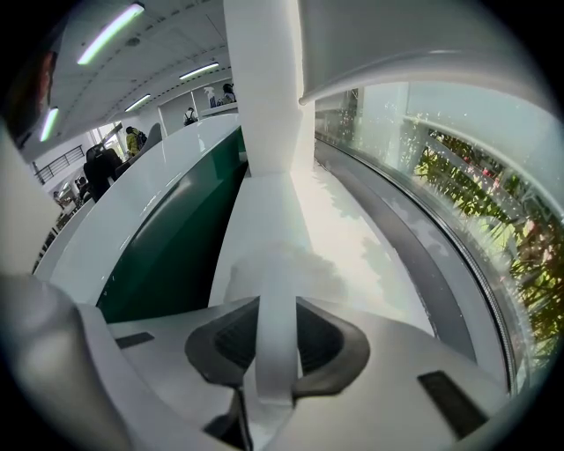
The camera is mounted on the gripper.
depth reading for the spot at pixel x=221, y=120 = 61.1 centimeters
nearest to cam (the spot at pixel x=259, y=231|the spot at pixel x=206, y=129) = The spot at pixel x=259, y=231
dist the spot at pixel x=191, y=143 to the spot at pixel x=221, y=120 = 22.0 centimeters
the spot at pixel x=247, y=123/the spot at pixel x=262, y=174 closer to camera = The spot at pixel x=247, y=123
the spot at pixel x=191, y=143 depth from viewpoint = 61.6 centimeters
